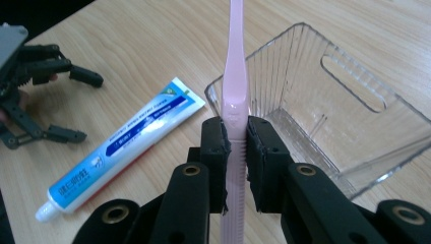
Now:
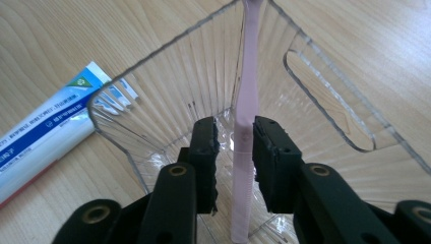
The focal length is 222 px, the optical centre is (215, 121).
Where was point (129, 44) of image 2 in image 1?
[200, 65]
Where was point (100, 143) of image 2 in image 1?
[181, 135]
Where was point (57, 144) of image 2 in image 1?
[156, 132]
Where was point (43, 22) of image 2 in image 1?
[139, 53]
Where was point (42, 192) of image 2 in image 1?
[142, 168]
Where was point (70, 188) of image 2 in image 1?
[161, 165]
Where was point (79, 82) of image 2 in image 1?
[168, 91]
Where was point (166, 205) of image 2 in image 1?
on the gripper
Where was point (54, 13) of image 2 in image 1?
[146, 47]
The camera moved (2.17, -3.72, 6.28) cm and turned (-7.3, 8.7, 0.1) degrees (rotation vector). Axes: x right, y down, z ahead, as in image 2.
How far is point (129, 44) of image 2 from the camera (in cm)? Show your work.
Same point in image 1: (200, 65)
Lens distortion: small
With the camera's turn undone = (200, 65) rotated by (7.3, -8.7, -0.1) degrees = (164, 32)
Parallax in x = 164 - 129 = 35 px
Pixels from centre = 164 - 215 = -51 px
Depth = (focal length × move right - pixels from centre × move ahead) / parallax = (222 × 2.17 - (-51) × 6.28) / 35 = (481.74 - (-320.28)) / 35 = 802.02 / 35 = 22.9 cm
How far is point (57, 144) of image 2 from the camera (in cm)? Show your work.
Same point in image 1: (156, 132)
Lens distortion: small
With the camera's turn undone = (156, 132) rotated by (7.3, -8.7, -0.1) degrees = (118, 104)
Parallax in x = 118 - 57 = 61 px
Pixels from centre = 118 - 215 = -97 px
Depth = (focal length × move right - pixels from centre × move ahead) / parallax = (222 × 2.17 - (-97) × 6.28) / 61 = (481.74 - (-609.16)) / 61 = 1090.9 / 61 = 17.9 cm
